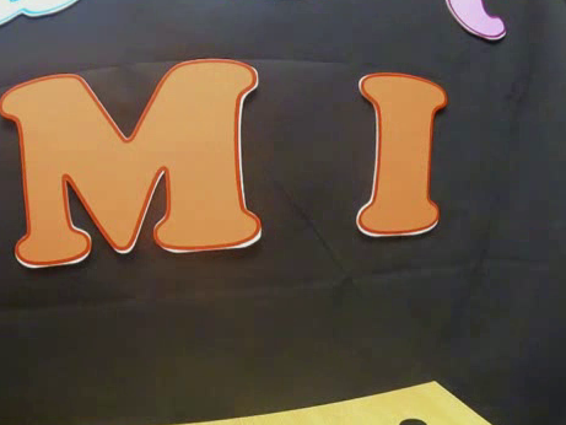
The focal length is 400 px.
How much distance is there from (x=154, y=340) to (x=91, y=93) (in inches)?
16.99

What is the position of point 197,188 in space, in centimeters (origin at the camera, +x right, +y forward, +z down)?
(-11.6, 53.8, -4.0)

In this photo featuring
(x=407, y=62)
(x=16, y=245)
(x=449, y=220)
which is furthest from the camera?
(x=449, y=220)

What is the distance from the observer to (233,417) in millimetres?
625

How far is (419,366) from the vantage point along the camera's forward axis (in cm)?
71.2

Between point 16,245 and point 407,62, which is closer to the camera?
point 16,245

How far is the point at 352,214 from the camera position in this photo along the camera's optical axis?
610 millimetres

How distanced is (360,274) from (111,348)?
0.427m

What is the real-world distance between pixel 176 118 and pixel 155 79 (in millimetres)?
73

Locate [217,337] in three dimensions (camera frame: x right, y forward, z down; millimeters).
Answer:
(-103, 589, 221)

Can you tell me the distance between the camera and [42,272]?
49.7 cm

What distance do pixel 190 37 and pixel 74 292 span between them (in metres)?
0.454

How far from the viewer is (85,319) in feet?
1.733

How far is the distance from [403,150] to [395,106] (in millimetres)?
82

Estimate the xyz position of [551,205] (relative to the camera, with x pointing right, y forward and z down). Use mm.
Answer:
(530, 659, -50)

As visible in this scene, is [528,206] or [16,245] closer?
[16,245]

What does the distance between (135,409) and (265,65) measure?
2.193 ft

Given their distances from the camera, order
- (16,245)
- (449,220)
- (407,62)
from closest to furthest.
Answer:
(16,245) < (407,62) < (449,220)

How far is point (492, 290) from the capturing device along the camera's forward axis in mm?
723

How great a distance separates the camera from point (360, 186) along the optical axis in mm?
606

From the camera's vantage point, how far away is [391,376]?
69.8 cm

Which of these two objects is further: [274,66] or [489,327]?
[489,327]

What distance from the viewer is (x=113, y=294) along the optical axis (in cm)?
53.3
